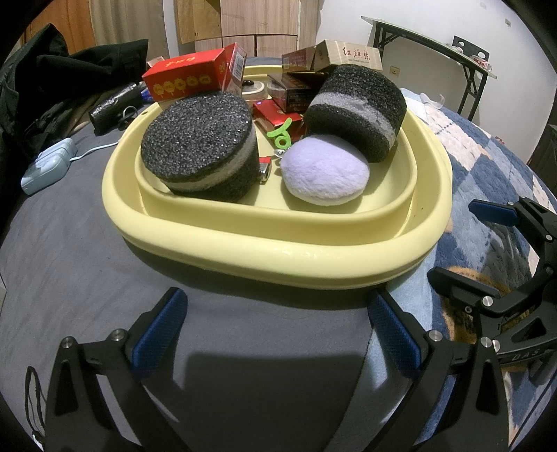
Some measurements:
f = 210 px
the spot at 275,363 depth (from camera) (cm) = 9
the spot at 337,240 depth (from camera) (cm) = 10
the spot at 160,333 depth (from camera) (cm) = 8
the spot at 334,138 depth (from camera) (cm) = 13
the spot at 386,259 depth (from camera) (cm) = 8
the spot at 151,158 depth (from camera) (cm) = 10
